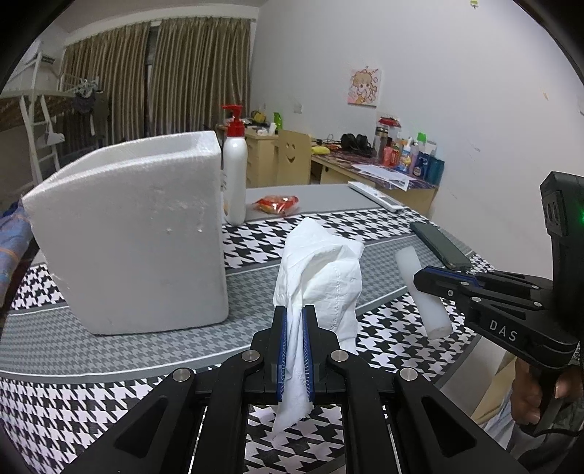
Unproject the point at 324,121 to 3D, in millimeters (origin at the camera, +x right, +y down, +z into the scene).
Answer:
(267, -1158, 1716)

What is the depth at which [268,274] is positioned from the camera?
0.28 metres

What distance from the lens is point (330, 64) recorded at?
1402 millimetres

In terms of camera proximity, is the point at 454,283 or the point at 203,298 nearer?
the point at 454,283

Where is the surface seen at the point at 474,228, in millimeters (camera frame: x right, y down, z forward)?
(939, -135, 887)

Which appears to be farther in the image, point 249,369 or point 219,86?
point 219,86

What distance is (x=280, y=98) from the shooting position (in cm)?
223.6

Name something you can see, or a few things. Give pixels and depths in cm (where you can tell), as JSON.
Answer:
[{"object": "houndstooth tablecloth", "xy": [321, 226]}, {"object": "white styrofoam box", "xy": [139, 233], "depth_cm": 12.7}, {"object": "crumpled white tissue", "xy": [321, 277], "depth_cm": 14.4}]

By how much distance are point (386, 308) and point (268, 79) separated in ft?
10.74

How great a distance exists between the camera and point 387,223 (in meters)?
0.46

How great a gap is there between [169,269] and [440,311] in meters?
0.21

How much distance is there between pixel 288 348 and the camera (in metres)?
0.11

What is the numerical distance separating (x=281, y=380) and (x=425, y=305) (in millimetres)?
142

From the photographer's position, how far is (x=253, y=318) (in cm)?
22.3

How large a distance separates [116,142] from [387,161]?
3665 millimetres

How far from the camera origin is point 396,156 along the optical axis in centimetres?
110.8

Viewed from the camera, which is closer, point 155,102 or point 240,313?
point 240,313

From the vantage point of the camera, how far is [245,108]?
3079mm
